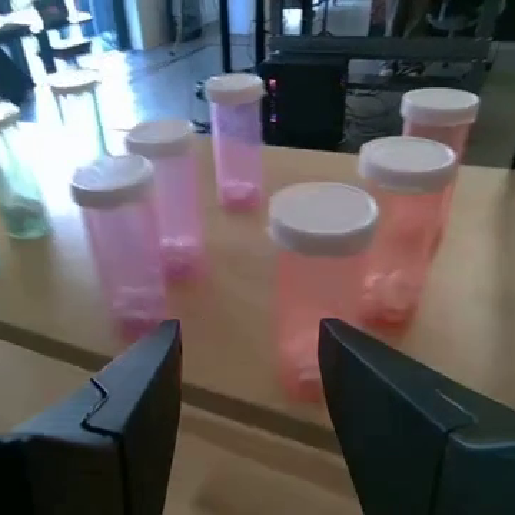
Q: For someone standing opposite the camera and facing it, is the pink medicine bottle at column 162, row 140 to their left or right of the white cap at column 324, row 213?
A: right
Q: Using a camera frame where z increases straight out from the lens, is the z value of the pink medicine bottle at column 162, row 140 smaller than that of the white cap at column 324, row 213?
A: no
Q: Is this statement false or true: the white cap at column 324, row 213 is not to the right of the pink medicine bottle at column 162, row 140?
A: false
